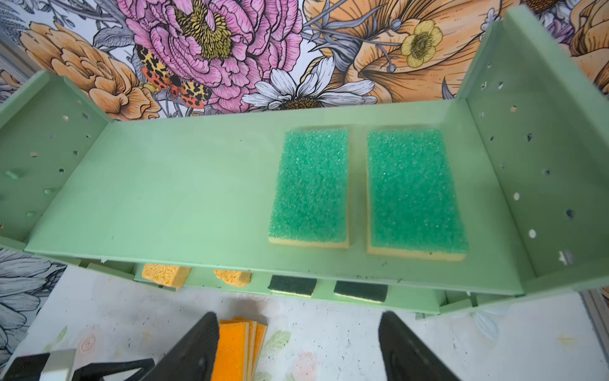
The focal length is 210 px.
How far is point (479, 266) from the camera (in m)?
0.160
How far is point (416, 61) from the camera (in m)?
0.375
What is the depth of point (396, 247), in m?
0.160
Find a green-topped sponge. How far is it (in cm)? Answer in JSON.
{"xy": [415, 225], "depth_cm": 16.2}
